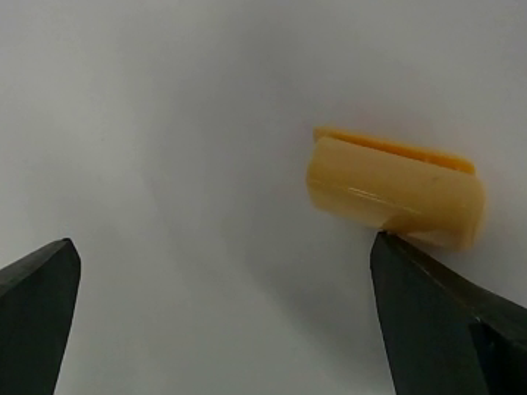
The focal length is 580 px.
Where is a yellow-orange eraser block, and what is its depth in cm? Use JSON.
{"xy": [392, 188], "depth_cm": 13.5}
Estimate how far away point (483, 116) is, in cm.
13.6
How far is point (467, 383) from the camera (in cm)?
8.7
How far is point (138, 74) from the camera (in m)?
0.180
